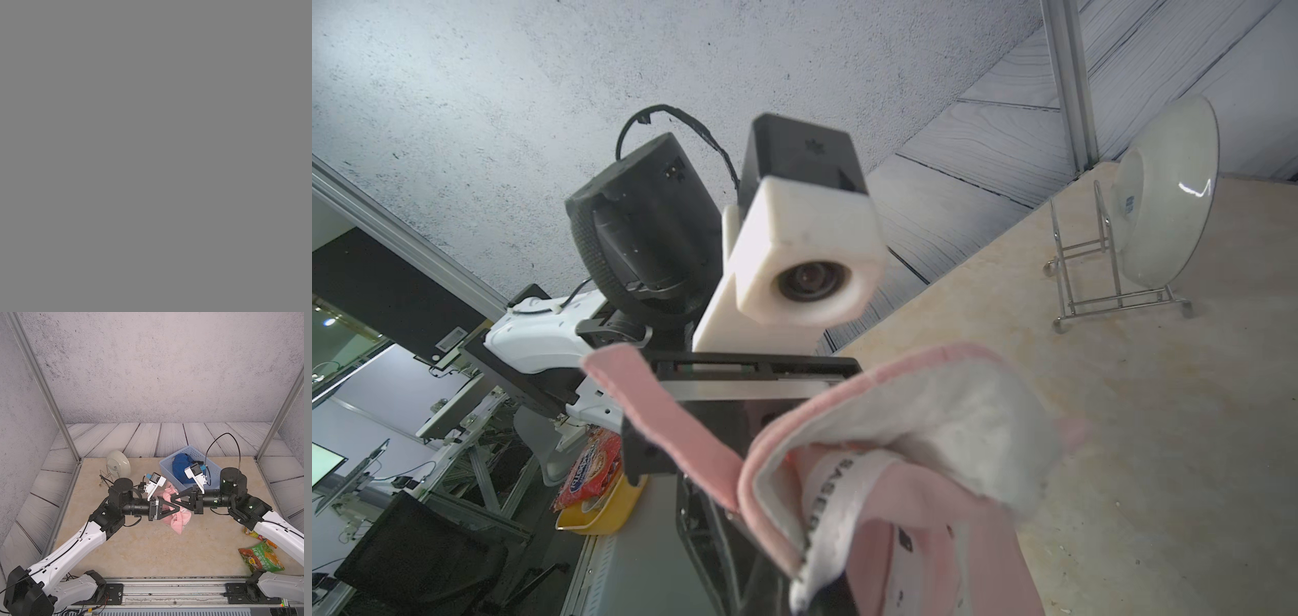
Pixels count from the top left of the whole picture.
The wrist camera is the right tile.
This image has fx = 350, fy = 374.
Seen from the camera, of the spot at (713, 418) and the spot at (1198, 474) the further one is the spot at (1198, 474).
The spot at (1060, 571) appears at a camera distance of 12 in.
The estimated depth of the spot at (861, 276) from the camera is 4 in.
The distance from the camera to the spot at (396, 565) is 65 in.
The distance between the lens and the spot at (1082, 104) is 22 in.
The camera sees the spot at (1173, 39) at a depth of 17 in.
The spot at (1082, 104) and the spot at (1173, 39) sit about 5 in from each other.
